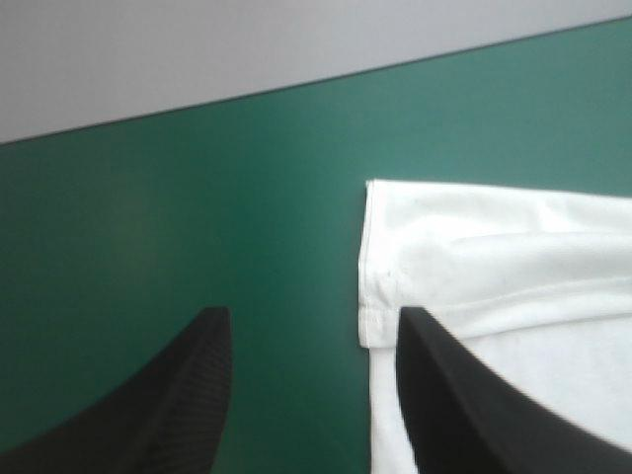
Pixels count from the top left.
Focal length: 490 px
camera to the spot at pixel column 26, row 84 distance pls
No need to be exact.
0.38 m
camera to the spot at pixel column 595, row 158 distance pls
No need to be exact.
0.30 m
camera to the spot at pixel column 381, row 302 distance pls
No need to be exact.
0.29 m
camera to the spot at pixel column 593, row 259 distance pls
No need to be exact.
0.28 m
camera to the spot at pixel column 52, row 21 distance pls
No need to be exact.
0.39 m
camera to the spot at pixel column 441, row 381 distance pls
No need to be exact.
0.09 m
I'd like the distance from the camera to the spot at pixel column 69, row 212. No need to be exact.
0.34 m
